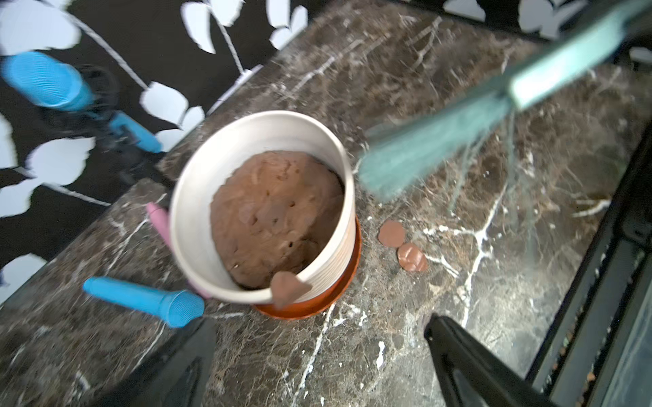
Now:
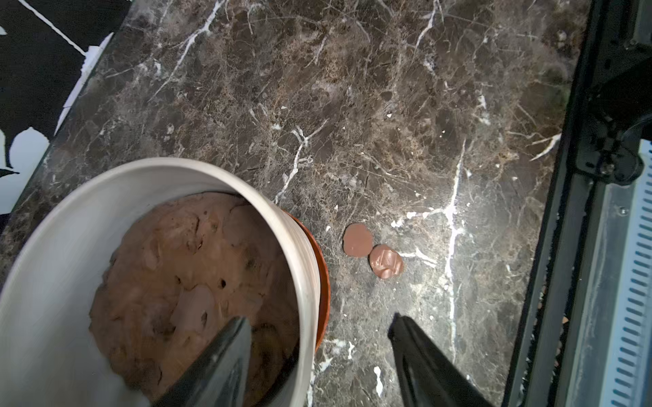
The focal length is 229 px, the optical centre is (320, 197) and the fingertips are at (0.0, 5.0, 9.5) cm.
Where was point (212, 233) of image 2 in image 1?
[294, 175]
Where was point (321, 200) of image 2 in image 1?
[370, 196]
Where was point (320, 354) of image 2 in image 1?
[336, 312]
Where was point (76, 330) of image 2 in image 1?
[204, 203]
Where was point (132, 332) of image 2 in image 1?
[231, 216]
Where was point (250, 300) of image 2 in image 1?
[307, 218]
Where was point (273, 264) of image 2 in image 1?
[328, 201]
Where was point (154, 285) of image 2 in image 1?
[252, 192]
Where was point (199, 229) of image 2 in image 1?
[288, 170]
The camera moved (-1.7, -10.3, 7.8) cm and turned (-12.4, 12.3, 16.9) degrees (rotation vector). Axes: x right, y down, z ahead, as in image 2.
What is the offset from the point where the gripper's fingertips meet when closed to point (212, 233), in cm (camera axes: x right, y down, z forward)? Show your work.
Same point in image 1: (294, 175)
Lens distortion: small
Without the rotation = (294, 175) rotated by (12.4, -12.3, -16.9) degrees = (227, 138)
Shift in y = 138 − 233 = -95 px
Pixels from centre = 138 − 197 = -59 px
Depth = (focal length × move down − pixels from centre × move ahead) ÷ shift = (229 × (-10.3) − (-59) × 7.8) ÷ (-95) = (-2358.7 − (-460.2)) ÷ (-95) = -1898.5 ÷ (-95) = 20.0 cm
Right of the camera = (x − centre x) × depth ÷ focal length = (212 − 320) × 20.0 ÷ 229 = -9.4 cm
Down from the camera = (y − centre y) × depth ÷ focal length = (233 − 197) × 20.0 ÷ 229 = 3.1 cm
From the fingertips = (right, down, depth) − fingertips = (-9.4, 3.1, 20.0) − (0.0, 5.0, 9.5) = (-9.4, -1.9, 10.5) cm
Would closing now pinch that exact spot? no
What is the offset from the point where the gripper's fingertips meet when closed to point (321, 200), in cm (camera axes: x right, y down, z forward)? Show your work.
Same point in image 1: (370, 196)
Lens distortion: small
Without the rotation = (370, 196) rotated by (12.4, -12.3, -16.9) degrees = (311, 139)
Shift in y = 139 − 200 = -61 px
Pixels from centre = 139 − 197 = -58 px
Depth = (focal length × move down − pixels from centre × move ahead) ÷ shift = (229 × (-10.3) − (-58) × 7.8) ÷ (-61) = (-2358.7 − (-452.4)) ÷ (-61) = -1906.3 ÷ (-61) = 31.3 cm
Right of the camera = (x − centre x) × depth ÷ focal length = (321 − 320) × 31.3 ÷ 229 = 0.1 cm
Down from the camera = (y − centre y) × depth ÷ focal length = (200 − 197) × 31.3 ÷ 229 = 0.4 cm
From the fingertips = (right, down, depth) − fingertips = (0.1, 0.4, 31.3) − (0.0, 5.0, 9.5) = (0.1, -4.6, 21.8) cm
Would closing now pinch that exact spot? no
